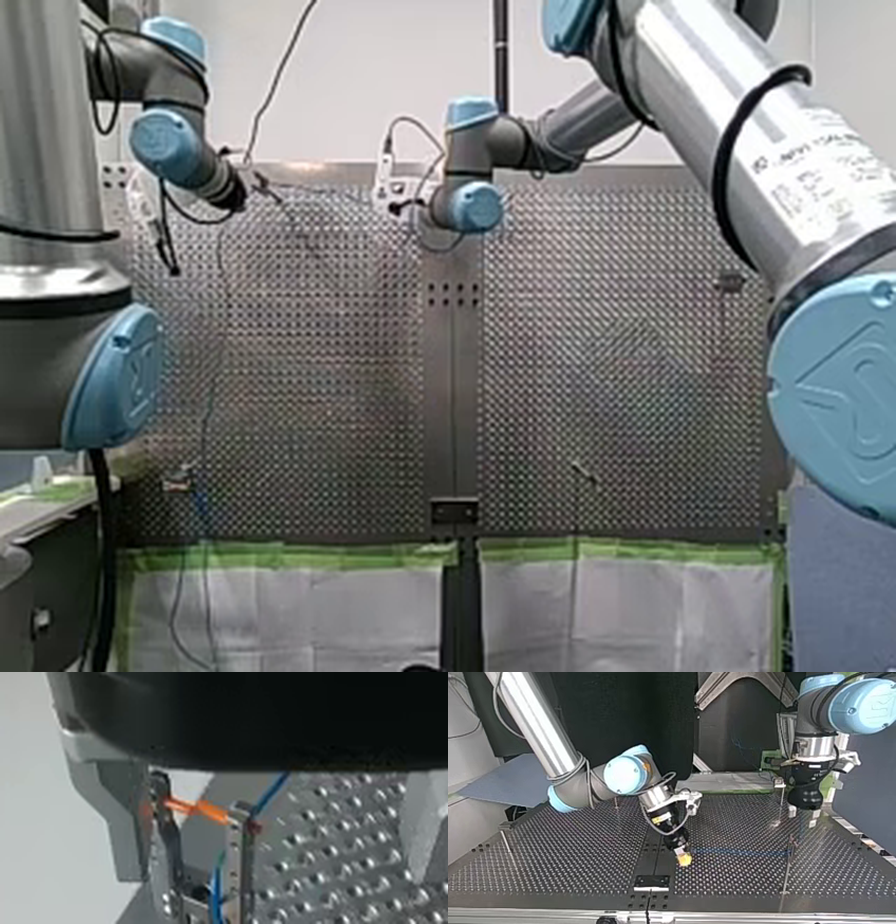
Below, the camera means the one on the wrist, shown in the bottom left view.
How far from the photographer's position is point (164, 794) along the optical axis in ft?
0.672

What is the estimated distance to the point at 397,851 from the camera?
1.300ft

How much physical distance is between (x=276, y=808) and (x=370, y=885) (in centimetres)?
7.1

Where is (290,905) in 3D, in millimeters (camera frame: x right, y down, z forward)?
(33, 54, 373)

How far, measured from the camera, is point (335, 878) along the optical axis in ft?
1.260

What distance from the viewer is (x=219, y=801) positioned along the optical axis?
42.4 cm

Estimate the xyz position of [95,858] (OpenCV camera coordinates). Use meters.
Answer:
(-0.070, 0.033, 0.406)

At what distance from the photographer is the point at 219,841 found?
404mm

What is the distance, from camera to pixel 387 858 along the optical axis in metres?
0.396

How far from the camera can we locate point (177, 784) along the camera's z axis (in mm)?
443

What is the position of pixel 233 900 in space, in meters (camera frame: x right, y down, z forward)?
(0.003, 0.030, 0.218)

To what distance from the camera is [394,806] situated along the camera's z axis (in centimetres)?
41.9

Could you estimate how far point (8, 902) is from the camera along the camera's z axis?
38.6cm

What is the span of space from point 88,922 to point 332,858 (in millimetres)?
131
